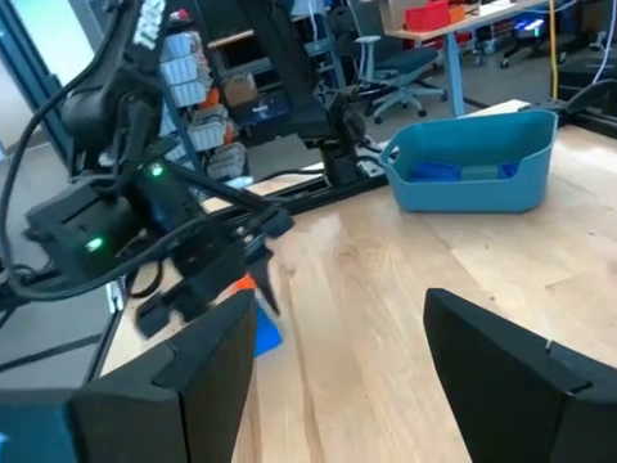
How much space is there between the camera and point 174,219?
0.355 metres

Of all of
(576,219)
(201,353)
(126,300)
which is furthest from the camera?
(126,300)

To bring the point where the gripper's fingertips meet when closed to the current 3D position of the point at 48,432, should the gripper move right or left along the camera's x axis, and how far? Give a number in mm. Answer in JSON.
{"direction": "left", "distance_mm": 31}

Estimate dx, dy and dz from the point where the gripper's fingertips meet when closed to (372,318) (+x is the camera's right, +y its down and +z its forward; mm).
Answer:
(54, 67, 303)

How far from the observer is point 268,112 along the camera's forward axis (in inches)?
153.15

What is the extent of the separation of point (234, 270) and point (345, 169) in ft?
1.117

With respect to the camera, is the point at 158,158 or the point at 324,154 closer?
the point at 158,158

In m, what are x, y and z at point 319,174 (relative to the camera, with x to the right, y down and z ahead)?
(0.019, -0.101, 0.741)

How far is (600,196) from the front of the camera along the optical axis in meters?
0.475

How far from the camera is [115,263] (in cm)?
32.5

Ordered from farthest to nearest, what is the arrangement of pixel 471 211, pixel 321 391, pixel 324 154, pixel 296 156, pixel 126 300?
pixel 296 156, pixel 324 154, pixel 126 300, pixel 471 211, pixel 321 391

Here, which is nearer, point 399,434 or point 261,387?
point 399,434

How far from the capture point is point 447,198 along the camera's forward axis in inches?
20.24

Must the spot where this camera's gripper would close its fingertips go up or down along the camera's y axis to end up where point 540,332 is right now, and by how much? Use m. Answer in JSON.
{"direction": "down", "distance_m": 0.064}

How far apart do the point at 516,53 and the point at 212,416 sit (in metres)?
4.640

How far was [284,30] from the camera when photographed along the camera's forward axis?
1.676 feet

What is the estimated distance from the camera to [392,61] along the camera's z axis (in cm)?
343.9

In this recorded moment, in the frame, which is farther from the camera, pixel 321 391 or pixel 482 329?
pixel 321 391

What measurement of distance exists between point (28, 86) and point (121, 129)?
12.06 inches

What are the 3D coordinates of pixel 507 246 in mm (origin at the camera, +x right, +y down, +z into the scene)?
(211, 16, 446)

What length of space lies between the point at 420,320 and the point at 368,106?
351.3cm

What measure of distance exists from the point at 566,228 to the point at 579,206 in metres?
0.046

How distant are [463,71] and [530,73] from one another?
74.8cm

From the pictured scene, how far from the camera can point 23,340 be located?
238.9 centimetres

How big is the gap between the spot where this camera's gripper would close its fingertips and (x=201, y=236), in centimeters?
26.5

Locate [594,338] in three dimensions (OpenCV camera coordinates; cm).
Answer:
(22.2, 8.4, 32.5)

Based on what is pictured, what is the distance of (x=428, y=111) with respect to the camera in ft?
11.094
